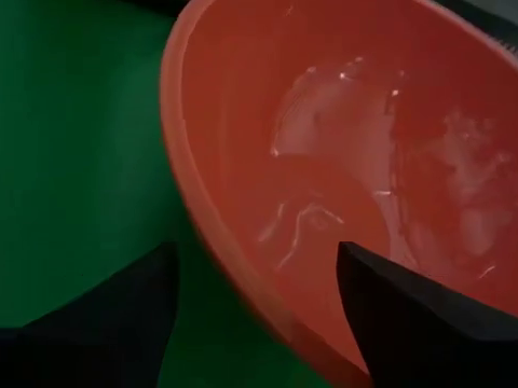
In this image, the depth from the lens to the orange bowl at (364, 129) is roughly 0.213 meters.
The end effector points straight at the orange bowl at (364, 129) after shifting 0.075 meters to the right and 0.018 meters up.
